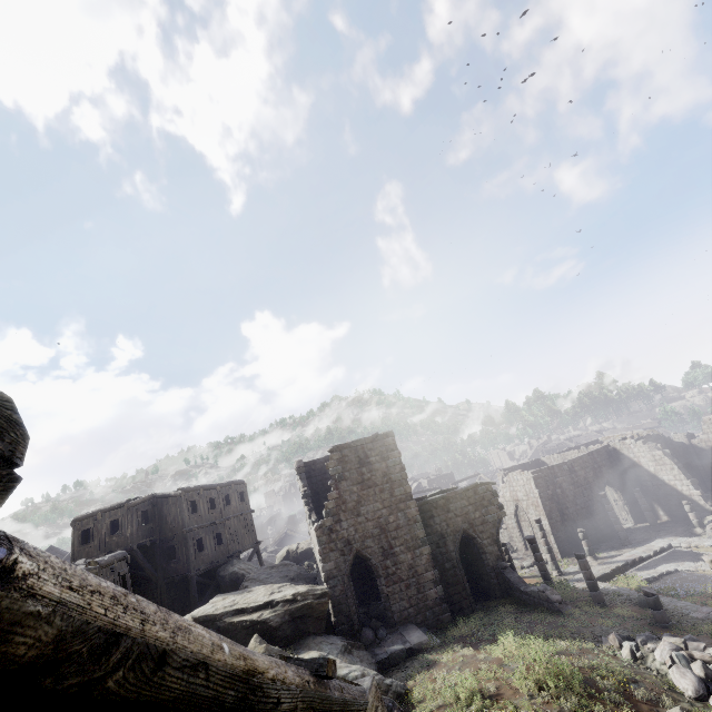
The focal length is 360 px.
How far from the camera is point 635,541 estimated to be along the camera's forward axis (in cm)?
2827

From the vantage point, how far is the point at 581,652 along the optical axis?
13102 millimetres

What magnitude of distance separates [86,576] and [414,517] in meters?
21.5

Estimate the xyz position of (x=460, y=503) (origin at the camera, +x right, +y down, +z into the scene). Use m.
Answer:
(6.57, 9.30, 22.47)

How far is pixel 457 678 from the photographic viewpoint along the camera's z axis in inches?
472

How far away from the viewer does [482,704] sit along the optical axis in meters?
11.0

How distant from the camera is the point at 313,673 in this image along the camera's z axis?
9.64 ft

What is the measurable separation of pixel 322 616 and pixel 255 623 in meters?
3.04

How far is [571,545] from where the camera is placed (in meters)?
29.8

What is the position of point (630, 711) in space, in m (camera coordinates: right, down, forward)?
(7.37, 9.56, 9.57)

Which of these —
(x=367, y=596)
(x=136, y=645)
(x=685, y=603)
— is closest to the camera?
(x=136, y=645)

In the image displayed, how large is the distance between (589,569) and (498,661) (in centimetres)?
899

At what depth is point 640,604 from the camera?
18031 millimetres

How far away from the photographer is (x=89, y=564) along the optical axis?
1591cm

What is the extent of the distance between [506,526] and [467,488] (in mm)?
17024

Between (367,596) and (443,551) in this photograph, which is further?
(367,596)

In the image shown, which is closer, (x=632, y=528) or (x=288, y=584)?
(x=288, y=584)

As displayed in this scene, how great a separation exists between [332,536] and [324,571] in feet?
5.44

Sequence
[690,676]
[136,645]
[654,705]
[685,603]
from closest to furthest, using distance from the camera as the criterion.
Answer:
[136,645] → [654,705] → [690,676] → [685,603]

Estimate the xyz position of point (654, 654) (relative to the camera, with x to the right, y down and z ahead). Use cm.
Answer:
(1042, 1042, 1241)

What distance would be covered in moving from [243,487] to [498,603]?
77.1 feet

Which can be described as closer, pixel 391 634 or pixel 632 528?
pixel 391 634

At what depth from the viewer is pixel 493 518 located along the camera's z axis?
22422mm
